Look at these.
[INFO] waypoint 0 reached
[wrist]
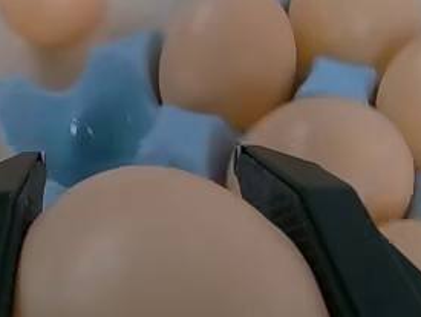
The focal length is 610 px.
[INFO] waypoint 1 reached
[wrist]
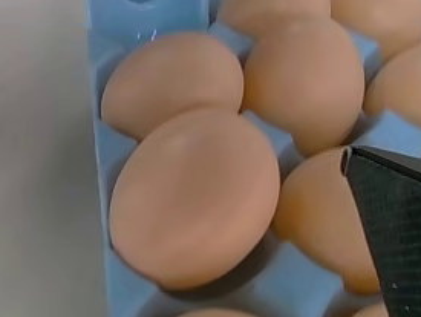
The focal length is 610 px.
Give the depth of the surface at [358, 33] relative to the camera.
24 cm
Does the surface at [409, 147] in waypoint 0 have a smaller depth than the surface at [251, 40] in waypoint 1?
yes
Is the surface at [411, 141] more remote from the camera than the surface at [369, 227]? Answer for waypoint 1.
yes
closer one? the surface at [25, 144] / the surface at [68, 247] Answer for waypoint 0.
the surface at [68, 247]
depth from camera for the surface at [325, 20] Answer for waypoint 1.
21 cm
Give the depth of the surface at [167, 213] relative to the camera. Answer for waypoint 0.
7 cm
